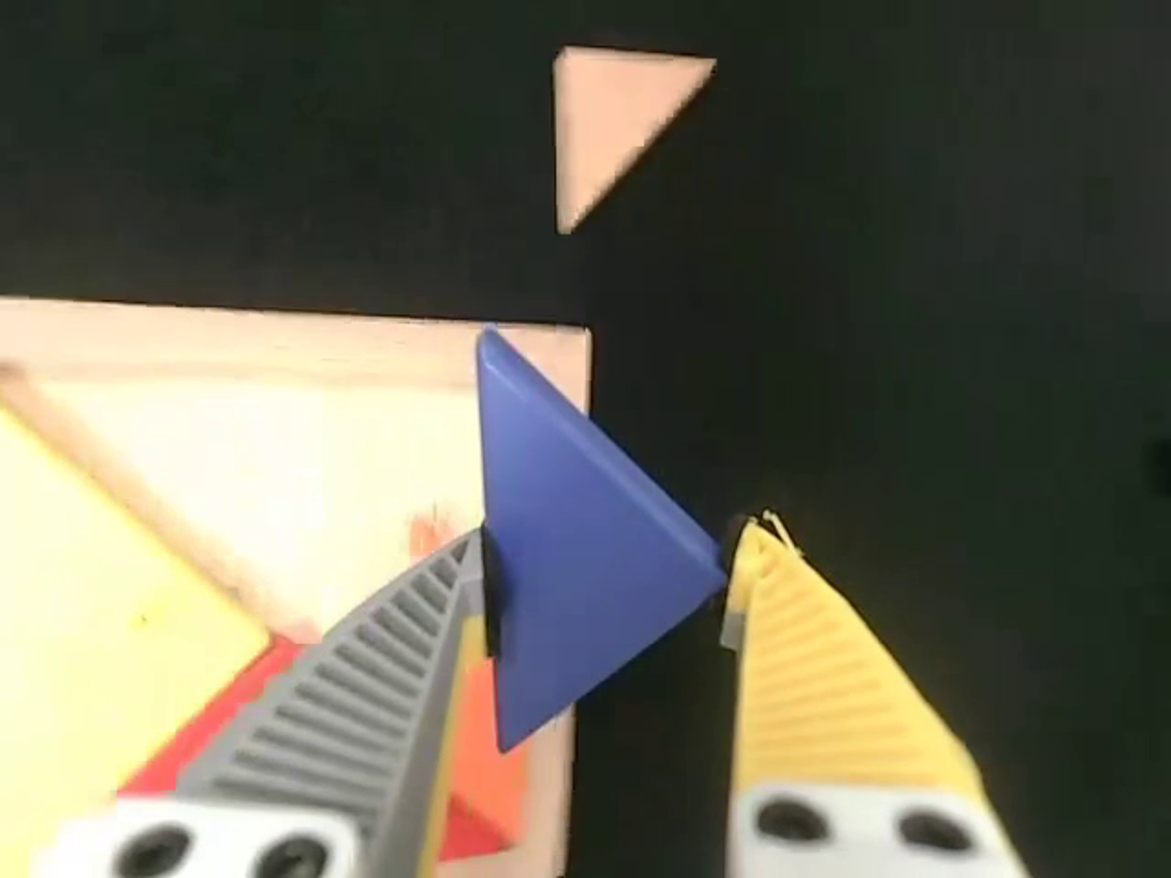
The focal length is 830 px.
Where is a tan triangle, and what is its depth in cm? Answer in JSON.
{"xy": [612, 119], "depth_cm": 17.9}
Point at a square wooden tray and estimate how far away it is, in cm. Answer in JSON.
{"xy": [275, 342], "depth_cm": 15.9}
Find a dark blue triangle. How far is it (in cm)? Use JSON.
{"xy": [580, 531], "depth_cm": 12.0}
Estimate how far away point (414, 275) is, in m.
0.169
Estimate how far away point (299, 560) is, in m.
0.163
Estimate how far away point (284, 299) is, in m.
0.160
